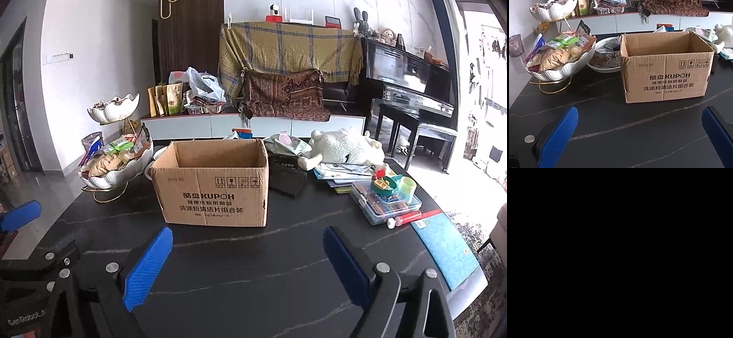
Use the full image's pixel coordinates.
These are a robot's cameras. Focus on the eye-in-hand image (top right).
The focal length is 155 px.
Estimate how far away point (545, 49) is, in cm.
47.4
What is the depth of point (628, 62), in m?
0.356
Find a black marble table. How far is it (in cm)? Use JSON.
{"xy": [639, 140], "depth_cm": 33.3}
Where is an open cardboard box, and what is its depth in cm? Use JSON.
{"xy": [665, 74], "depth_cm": 38.0}
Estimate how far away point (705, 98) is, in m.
0.427
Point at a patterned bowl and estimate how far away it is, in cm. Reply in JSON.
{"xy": [605, 59], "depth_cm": 56.0}
